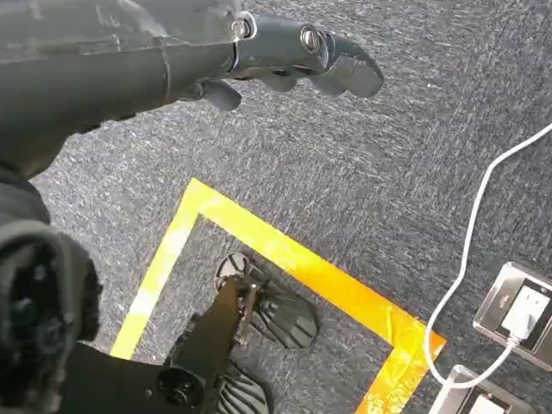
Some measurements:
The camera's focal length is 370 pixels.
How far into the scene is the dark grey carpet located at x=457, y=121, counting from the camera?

0.702 m.

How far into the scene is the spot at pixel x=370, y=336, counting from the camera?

0.767 m.

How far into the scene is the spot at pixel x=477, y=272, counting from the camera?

0.672 m.

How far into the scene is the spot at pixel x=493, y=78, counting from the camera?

0.680 m.

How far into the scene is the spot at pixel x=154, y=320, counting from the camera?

0.995 m.

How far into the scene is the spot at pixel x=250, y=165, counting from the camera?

0.875 m.

